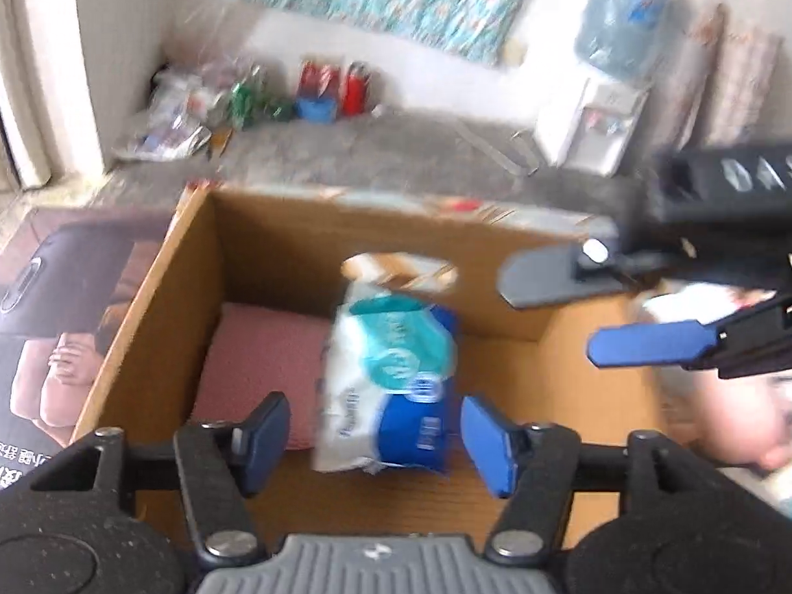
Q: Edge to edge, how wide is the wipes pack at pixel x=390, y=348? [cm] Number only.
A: 8.1
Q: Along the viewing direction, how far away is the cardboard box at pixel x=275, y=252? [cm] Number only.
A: 35.7
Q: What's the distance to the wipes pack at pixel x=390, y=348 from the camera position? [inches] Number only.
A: 12.6
